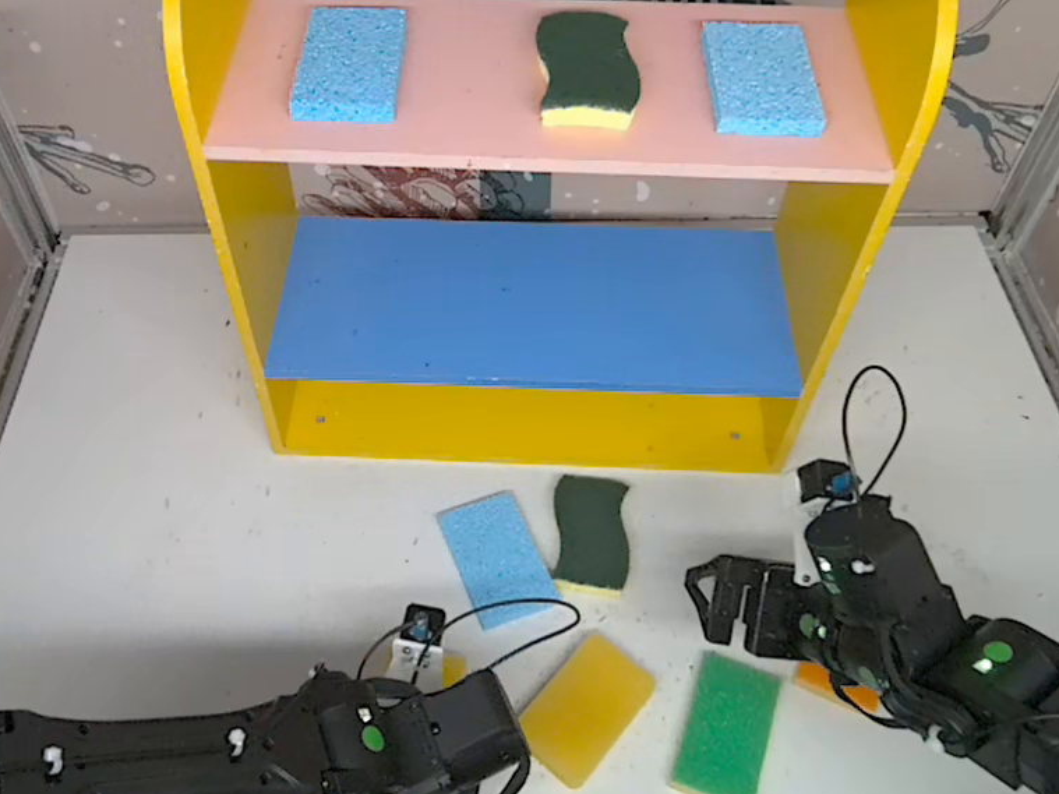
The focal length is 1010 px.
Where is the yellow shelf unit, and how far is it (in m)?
(589, 338), 0.950 m
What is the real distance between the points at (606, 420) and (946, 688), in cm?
48.1
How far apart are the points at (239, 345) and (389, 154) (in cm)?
27.2
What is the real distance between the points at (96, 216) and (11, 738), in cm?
89.7
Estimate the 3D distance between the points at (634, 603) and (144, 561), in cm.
46.2
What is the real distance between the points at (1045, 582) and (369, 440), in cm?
65.4
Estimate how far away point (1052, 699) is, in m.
0.562
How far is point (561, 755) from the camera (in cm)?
84.6
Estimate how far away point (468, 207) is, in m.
1.257
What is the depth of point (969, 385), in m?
1.082
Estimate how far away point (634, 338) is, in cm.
94.1
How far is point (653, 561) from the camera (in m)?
0.953
